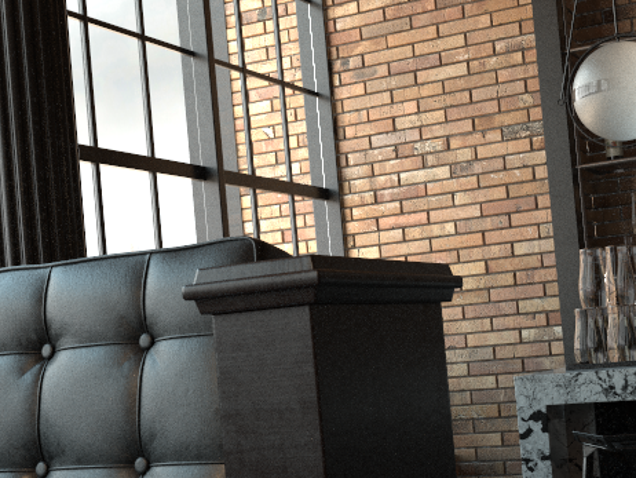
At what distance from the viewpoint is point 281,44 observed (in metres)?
6.30

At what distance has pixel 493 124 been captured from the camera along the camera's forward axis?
6178 mm

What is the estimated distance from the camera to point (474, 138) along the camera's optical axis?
622cm

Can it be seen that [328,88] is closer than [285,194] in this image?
No

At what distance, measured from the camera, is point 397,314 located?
66.3 inches

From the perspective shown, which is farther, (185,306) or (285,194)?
(285,194)

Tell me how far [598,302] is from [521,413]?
0.52 m

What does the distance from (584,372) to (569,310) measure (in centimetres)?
202

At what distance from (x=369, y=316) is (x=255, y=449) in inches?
9.6

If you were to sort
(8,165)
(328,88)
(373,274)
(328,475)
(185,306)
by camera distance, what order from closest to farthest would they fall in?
1. (328,475)
2. (373,274)
3. (185,306)
4. (8,165)
5. (328,88)

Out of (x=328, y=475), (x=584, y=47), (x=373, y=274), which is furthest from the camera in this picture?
(x=584, y=47)

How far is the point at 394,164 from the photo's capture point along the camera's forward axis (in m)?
6.41

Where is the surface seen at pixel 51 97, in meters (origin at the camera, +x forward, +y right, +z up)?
(2.43, -0.53, 0.28)

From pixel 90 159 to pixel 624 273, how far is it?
6.67 ft

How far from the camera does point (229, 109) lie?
5.74m

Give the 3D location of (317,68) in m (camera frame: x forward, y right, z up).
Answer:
(6.60, 0.00, 0.91)

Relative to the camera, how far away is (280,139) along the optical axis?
20.2ft

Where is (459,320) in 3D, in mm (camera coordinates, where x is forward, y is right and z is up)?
(6226, 719, -416)

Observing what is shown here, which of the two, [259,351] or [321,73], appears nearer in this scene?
[259,351]

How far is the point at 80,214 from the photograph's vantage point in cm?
247

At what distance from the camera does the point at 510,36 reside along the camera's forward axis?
616 cm

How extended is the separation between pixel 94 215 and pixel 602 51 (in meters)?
1.97

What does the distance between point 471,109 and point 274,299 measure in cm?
489
